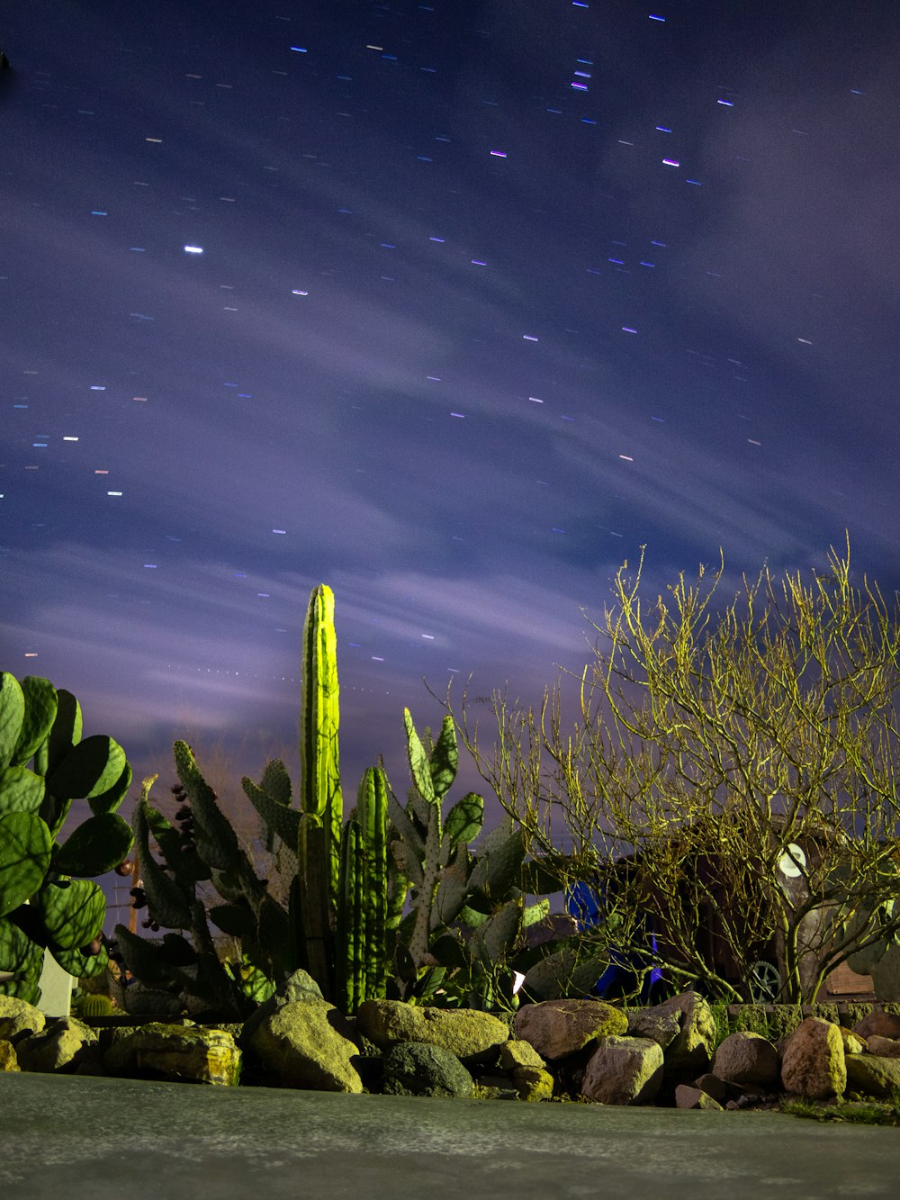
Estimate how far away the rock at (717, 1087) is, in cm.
496.1
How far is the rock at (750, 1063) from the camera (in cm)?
496.9
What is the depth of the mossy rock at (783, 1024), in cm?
578.1
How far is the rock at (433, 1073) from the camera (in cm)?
435.2
